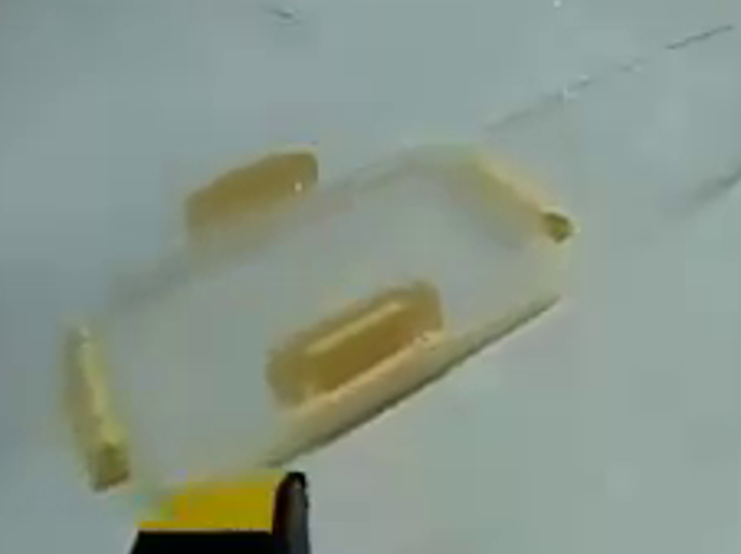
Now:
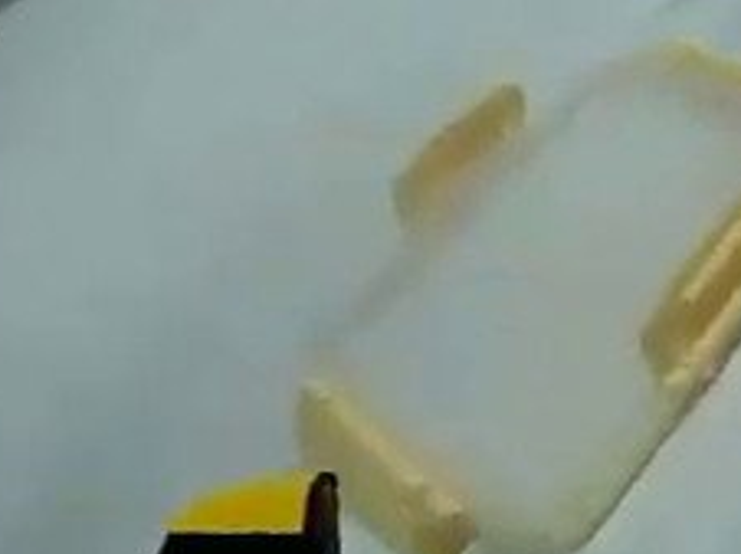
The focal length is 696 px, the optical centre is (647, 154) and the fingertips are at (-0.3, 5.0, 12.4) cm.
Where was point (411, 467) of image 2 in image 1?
[103, 403]
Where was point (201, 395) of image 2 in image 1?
[19, 317]
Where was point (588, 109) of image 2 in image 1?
[375, 190]
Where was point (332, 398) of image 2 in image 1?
[87, 341]
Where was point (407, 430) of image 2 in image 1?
[121, 384]
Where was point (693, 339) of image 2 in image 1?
[324, 388]
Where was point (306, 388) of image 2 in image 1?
[77, 330]
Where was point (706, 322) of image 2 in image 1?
[341, 379]
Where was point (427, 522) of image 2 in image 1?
[93, 444]
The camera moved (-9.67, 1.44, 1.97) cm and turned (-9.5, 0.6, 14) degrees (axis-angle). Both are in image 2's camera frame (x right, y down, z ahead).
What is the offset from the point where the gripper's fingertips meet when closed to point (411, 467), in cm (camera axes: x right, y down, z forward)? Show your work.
Same point in image 1: (103, 403)
Lens distortion: too large to triangulate
Depth ~ 15.6 cm
Right of the camera ~ -6.0 cm
Down from the camera ~ 7.9 cm
Offset = (right, down, depth) - fingertips = (-6.0, 7.9, 15.6) - (-0.3, 5.0, 12.4) = (-5.7, 2.9, 3.2) cm
Is that point where the fingertips would close? no
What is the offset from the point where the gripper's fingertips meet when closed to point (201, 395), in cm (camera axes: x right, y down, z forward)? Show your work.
Same point in image 1: (19, 317)
Lens distortion: too large to triangulate
Depth ~ 19.2 cm
Right of the camera ~ -15.3 cm
Down from the camera ~ 8.2 cm
Offset = (right, down, depth) - fingertips = (-15.3, 8.2, 19.2) - (-0.3, 5.0, 12.4) = (-15.0, 3.2, 6.8) cm
Is that point where the fingertips would close? no
